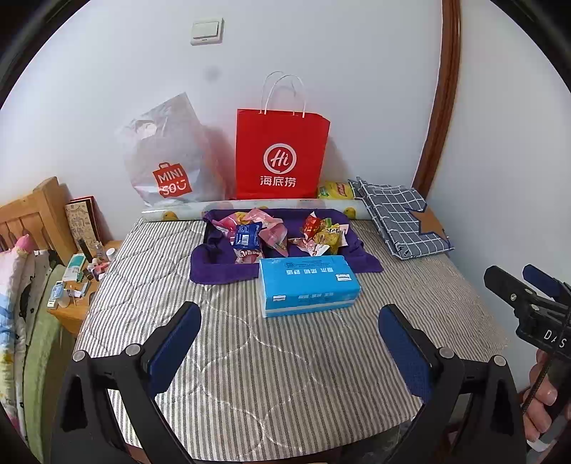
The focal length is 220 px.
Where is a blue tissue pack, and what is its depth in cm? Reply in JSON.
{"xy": [310, 284], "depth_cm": 33.3}
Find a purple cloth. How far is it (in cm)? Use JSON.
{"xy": [213, 258], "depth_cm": 42.1}
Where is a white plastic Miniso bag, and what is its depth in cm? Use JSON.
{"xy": [169, 160], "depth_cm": 44.2}
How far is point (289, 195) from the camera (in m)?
0.61
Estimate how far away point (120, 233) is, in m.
0.68
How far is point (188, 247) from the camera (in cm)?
45.9
